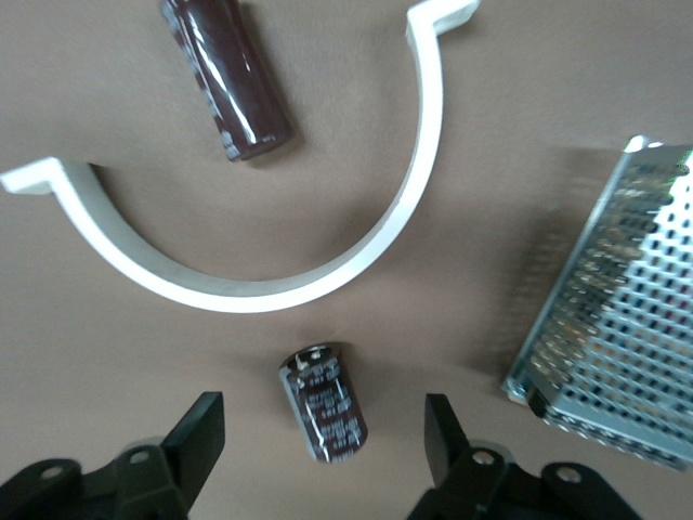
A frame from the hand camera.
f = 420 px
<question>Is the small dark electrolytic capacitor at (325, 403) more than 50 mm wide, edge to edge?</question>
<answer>no</answer>
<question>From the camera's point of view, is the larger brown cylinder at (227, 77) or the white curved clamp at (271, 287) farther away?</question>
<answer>the white curved clamp</answer>
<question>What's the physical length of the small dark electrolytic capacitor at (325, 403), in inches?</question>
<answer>~2.1 in</answer>
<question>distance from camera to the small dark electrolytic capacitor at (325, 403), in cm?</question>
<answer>~18.7 cm</answer>
